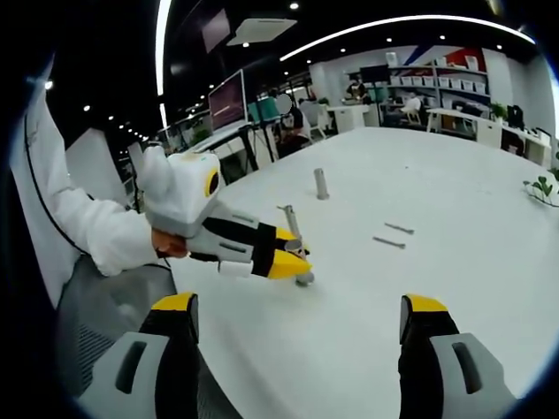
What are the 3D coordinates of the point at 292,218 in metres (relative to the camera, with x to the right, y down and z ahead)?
(0.019, 0.014, 0.278)

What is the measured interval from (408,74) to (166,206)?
5.89m

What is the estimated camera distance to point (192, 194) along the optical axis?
143 mm

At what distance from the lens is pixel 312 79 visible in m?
4.94

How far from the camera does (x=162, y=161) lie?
0.406ft

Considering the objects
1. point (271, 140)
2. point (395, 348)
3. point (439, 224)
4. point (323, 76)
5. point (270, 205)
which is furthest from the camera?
point (323, 76)

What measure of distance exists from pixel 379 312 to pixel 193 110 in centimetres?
583.6

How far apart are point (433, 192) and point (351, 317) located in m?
0.32

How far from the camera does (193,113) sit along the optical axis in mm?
4488

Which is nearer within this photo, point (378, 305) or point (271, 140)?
point (378, 305)

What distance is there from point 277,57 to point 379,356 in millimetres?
2288

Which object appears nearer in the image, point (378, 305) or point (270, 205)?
point (378, 305)

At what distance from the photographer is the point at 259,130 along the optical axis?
2070 mm

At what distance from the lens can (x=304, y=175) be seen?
0.54 m

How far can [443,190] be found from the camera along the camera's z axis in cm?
28.9

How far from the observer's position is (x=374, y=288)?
0.19 m

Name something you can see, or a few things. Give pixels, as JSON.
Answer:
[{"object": "white sleeve", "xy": [101, 233]}]

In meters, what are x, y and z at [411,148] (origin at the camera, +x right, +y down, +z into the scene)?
(0.480, -0.228, 0.535)
